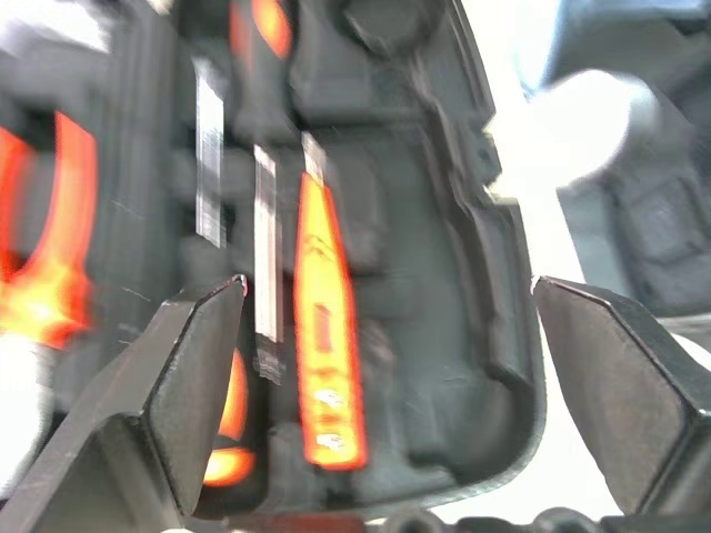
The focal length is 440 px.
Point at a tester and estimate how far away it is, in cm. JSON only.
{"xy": [323, 365], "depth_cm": 14.8}
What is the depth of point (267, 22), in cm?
18.9
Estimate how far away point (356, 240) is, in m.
0.17
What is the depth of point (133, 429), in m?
0.06
